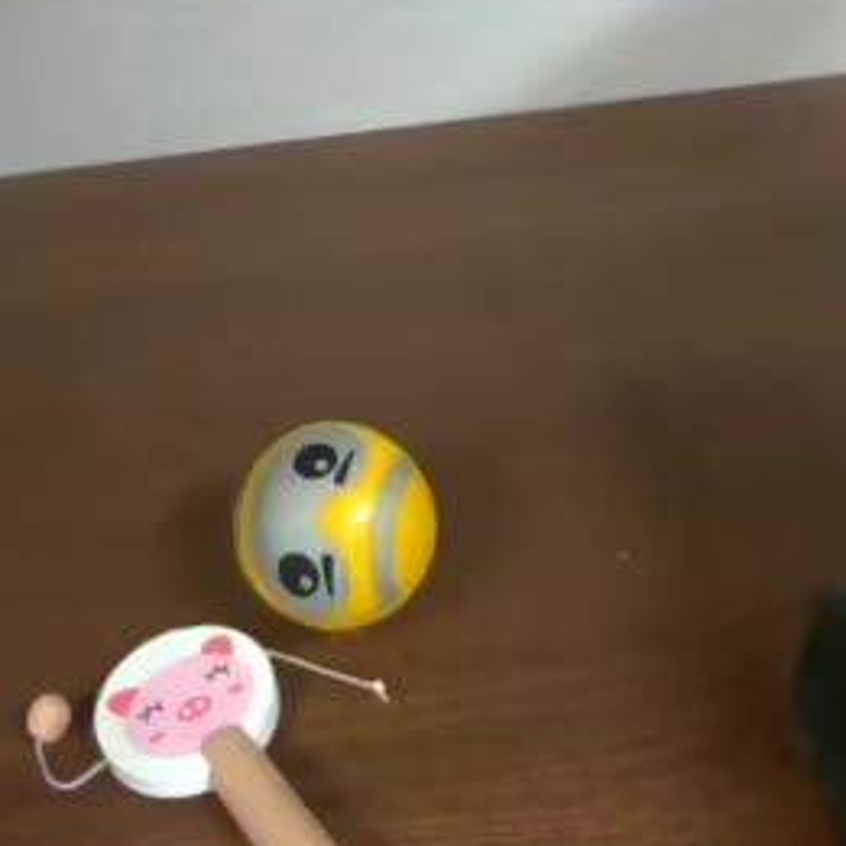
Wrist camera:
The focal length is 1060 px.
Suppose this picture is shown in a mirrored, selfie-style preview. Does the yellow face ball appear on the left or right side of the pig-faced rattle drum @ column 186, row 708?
left
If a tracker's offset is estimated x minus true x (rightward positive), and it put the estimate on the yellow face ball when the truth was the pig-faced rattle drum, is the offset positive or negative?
positive
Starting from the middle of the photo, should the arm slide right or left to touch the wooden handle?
left
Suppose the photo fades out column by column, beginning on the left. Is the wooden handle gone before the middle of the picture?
yes
